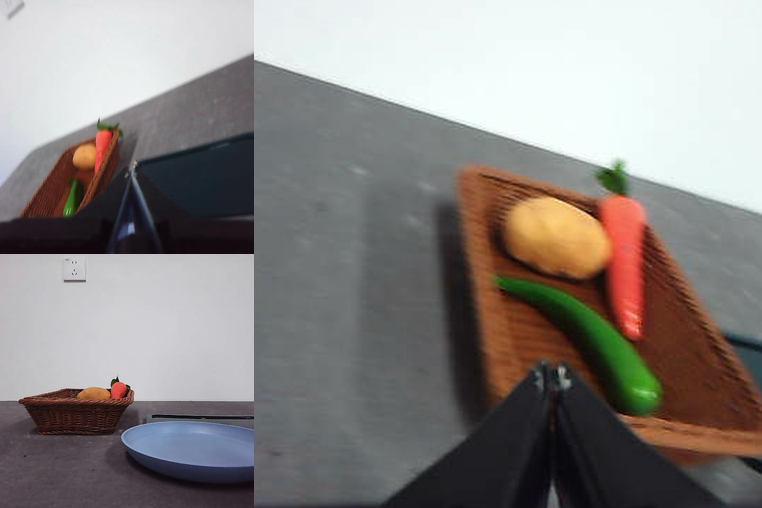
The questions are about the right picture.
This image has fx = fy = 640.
L/R offset to the basket located at (710, 382) (centimeters; positive means left): -11
jaw tip to the carrot located at (625, 277) distance (centimeters): 40
lateral correction for the pepper located at (584, 340): right
